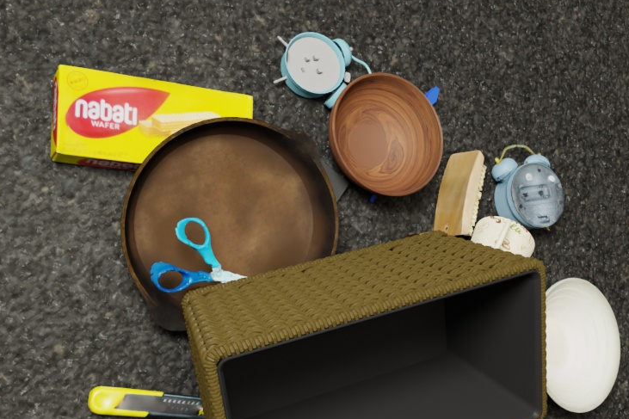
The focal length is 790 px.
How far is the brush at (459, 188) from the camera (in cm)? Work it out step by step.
Edges: (468, 151), (451, 235)
Physical size parallel to the image plane: about 11.0 cm
Size in the image = sqrt((468 - 451)^2 + (235 - 151)^2) = 86 px
Depth = focal length * physical size / size in the image = 790 * 11.0 / 86 = 101.0 cm
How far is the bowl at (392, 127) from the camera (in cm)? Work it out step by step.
Edges: (385, 72), (385, 195)
Physical size parallel to the image plane: about 14.8 cm
Size in the image = 195 - 72 = 123 px
Depth = focal length * physical size / size in the image = 790 * 14.8 / 123 = 95.1 cm
